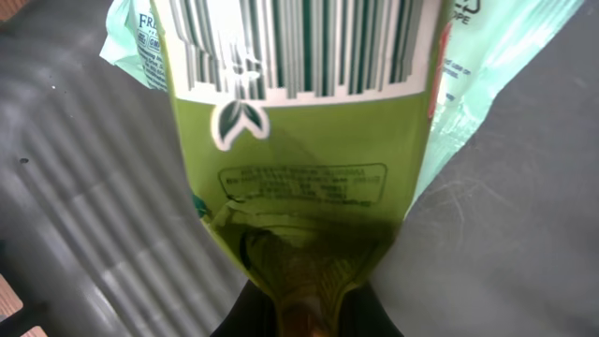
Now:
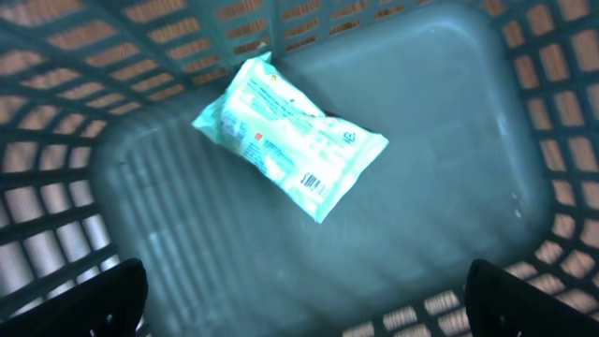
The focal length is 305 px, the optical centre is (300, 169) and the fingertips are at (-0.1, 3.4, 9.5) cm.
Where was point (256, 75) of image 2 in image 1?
out of view
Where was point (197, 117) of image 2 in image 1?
[106, 38]
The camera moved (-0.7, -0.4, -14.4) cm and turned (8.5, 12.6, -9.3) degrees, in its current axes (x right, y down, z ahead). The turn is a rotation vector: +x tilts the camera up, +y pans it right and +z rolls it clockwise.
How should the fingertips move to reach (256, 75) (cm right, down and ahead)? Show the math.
Same point in image 1: out of view, so can't triangulate
Depth by eye ≈ 23.0 cm
Right of the camera = (x - centre x) * depth / focal length = (256 - 300) * 23.0 / 305 = -3.3 cm
Down from the camera = (y - centre y) * depth / focal length = (75 - 169) * 23.0 / 305 = -7.1 cm
From the fingertips = (right, down, depth) - fingertips = (-3.3, -7.1, 23.0) - (-0.1, 3.4, 9.5) = (-3.2, -10.5, 13.5) cm
Between the fingers? no
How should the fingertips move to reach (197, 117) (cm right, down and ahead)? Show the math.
Same point in image 1: (106, 38)
Lens distortion: small
With the camera's turn undone = (106, 38) rotated by (-8.5, -12.6, 9.3) degrees = (38, 33)
Disparity in x = 38 - 197 = -159 px
Pixels from centre = 38 - 300 = -262 px
Depth = (focal length * move right - pixels from centre * move ahead) / disparity = (305 * (-0.7) - (-262) * (-14.4)) / (-159) = (-213.5 - 3772.8) / (-159) = -3986.3 / (-159) = 25.1 cm
Right of the camera = (x - centre x) * depth / focal length = (197 - 300) * 25.1 / 305 = -8.5 cm
Down from the camera = (y - centre y) * depth / focal length = (117 - 169) * 25.1 / 305 = -4.3 cm
From the fingertips = (right, down, depth) - fingertips = (-8.5, -4.3, 25.1) - (-0.1, 3.4, 9.5) = (-8.4, -7.7, 15.6) cm
Between the fingers? no
